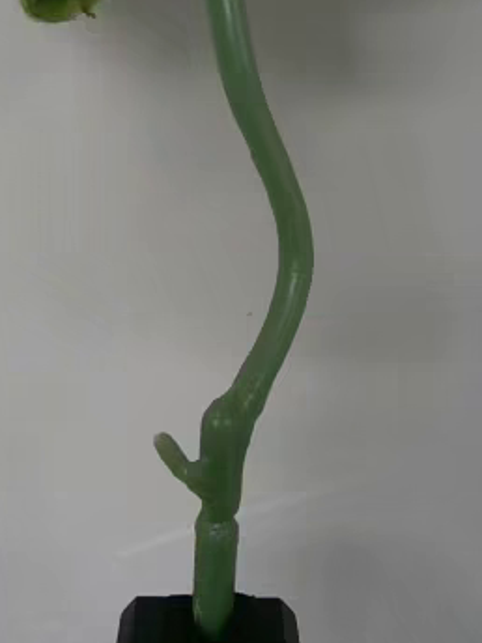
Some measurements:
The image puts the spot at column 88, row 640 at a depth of 16.9 centimetres.
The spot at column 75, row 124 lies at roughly 14.2 centimetres from the camera.
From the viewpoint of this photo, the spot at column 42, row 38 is 13.8 centimetres away.
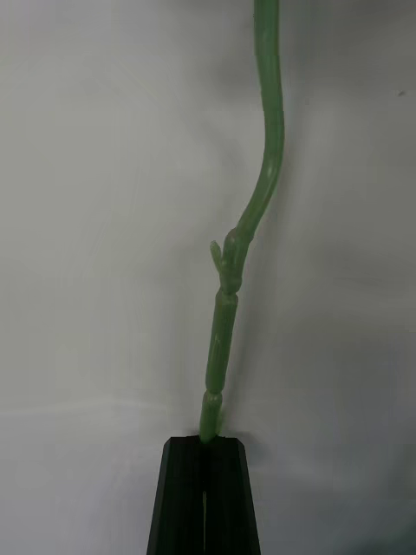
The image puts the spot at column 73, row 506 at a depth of 12.2 centimetres.
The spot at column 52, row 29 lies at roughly 9.4 centimetres from the camera.
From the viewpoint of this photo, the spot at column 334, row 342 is 9.5 centimetres away.
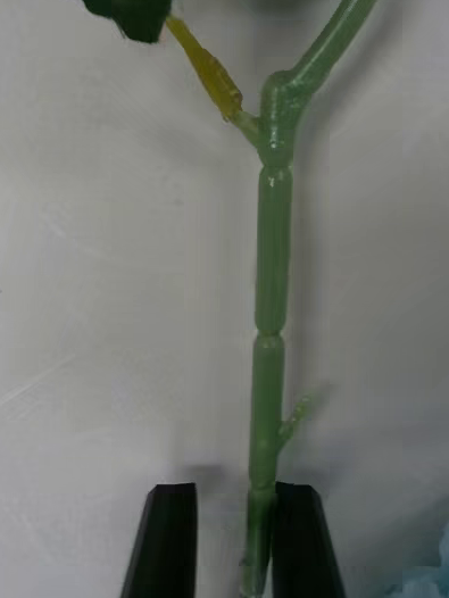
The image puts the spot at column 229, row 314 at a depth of 9.5 centimetres.
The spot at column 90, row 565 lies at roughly 12.5 centimetres from the camera.
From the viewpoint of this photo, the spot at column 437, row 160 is 8.0 centimetres away.
